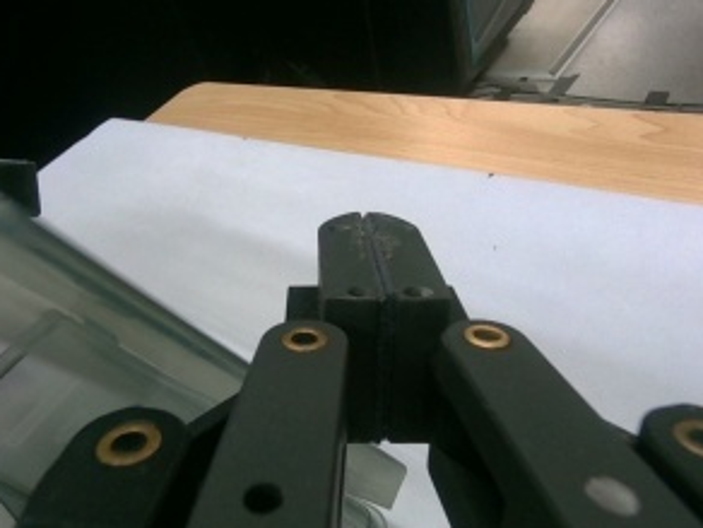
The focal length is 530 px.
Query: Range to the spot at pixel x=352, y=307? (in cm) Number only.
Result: 8.4
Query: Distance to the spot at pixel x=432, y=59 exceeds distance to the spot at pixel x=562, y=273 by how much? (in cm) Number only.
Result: 119.6
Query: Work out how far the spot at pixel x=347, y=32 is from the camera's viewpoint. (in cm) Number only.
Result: 126.9
